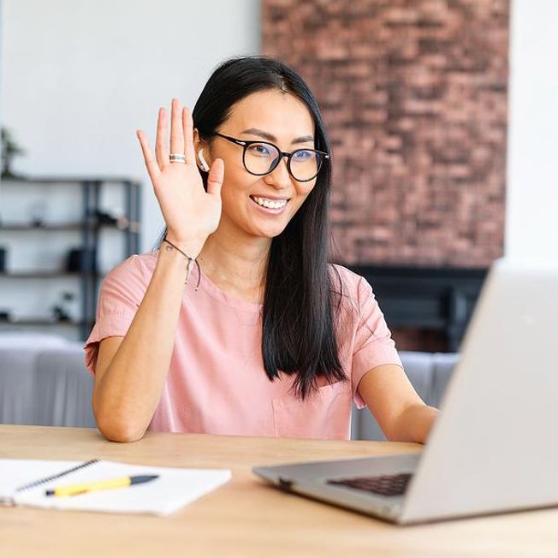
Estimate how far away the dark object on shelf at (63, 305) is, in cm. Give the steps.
Endpoints: (63, 291), (63, 322)
Real span: about 23.9 cm
Span in the image = 322 - 291 = 31 px
Focal length: about 1010 px
Depth = focal length * real span / span in the image = 1010 * 23.9 / 31 = 778.7 cm
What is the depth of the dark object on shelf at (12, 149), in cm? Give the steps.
Endpoints: (7, 127), (7, 178)
Real span: about 38.3 cm
Span in the image = 178 - 127 = 51 px
Depth = focal length * real span / span in the image = 1010 * 38.3 / 51 = 758.5 cm
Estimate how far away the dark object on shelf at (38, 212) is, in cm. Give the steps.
Endpoints: (38, 200), (38, 227)
Real span: about 21.1 cm
Span in the image = 227 - 200 = 27 px
Depth = focal length * real span / span in the image = 1010 * 21.1 / 27 = 789.3 cm
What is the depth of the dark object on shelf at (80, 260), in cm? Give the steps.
Endpoints: (65, 260), (97, 260)
Real span: about 23.6 cm
Span in the image = 97 - 65 = 32 px
Depth = focal length * real span / span in the image = 1010 * 23.6 / 32 = 744.9 cm
